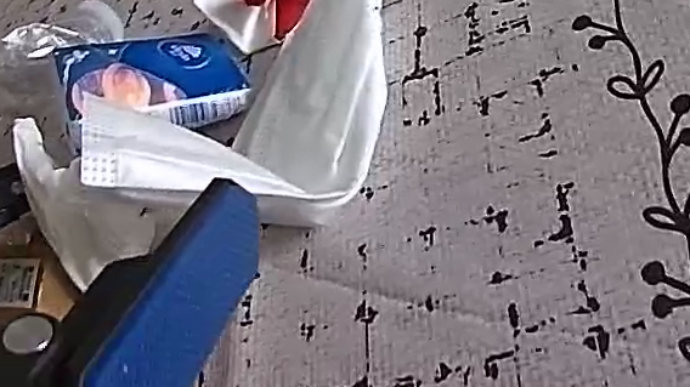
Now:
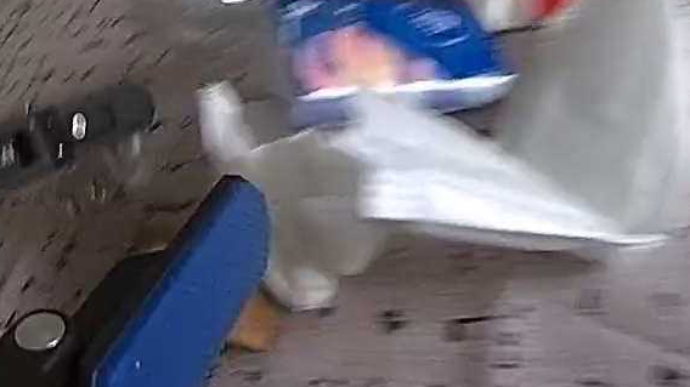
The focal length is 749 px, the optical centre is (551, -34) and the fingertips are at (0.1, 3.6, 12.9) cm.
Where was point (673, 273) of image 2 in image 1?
[366, 227]
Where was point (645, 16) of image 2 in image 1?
[347, 15]
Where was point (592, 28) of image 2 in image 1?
[305, 33]
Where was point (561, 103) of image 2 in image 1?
[279, 100]
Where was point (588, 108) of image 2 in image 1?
[298, 100]
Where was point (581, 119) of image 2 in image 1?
[292, 110]
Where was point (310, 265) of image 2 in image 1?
[96, 257]
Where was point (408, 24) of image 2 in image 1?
[166, 57]
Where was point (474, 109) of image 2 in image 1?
[224, 120]
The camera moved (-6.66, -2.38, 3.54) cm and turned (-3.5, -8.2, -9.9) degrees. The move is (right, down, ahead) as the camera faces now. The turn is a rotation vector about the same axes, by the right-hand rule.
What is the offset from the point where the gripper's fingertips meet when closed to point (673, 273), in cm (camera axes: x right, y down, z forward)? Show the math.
Same point in image 1: (366, 227)
Lens distortion: too large to triangulate
Depth ≈ 18.2 cm
Right of the camera ≈ 3.2 cm
Down from the camera ≈ 8.0 cm
From the fingertips = (right, down, depth) − fingertips = (3.2, 8.0, 18.2) − (0.1, 3.6, 12.9) = (3.1, 4.4, 5.3) cm
Between the fingers? no
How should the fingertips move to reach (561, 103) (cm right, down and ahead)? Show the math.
Same point in image 1: (279, 100)
Lens distortion: too large to triangulate
Depth ≈ 22.8 cm
Right of the camera = (x − centre x) × depth ÷ focal length = (561 − 551) × 22.8 ÷ 749 = 0.3 cm
Down from the camera = (y − centre y) × depth ÷ focal length = (103 − (-34)) × 22.8 ÷ 749 = 4.2 cm
From the fingertips = (right, down, depth) − fingertips = (0.3, 4.2, 22.8) − (0.1, 3.6, 12.9) = (0.2, 0.6, 9.9) cm
Between the fingers? no
